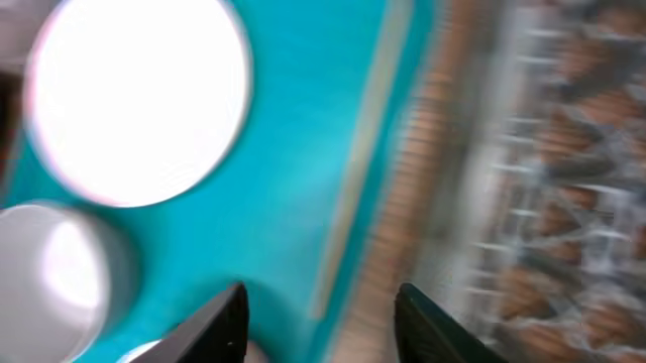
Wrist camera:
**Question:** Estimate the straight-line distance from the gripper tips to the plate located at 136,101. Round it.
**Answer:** 25 centimetres

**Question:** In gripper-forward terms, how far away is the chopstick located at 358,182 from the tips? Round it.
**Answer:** 14 centimetres

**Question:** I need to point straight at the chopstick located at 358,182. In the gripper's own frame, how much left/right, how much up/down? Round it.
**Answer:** right: 3 centimetres / down: 3 centimetres

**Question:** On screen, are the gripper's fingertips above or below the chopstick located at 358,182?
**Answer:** below

